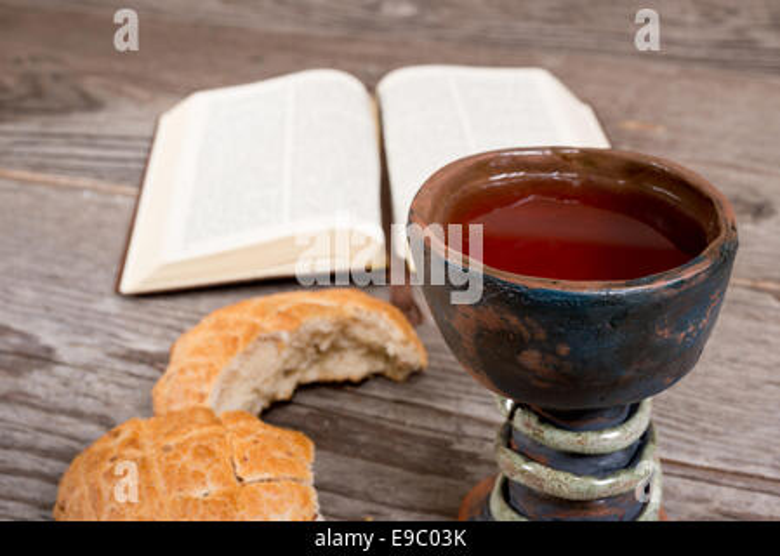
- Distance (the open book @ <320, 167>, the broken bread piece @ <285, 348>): 6.4 inches
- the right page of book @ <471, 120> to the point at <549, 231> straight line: 12.4 inches
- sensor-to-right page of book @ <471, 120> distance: 29.3 inches
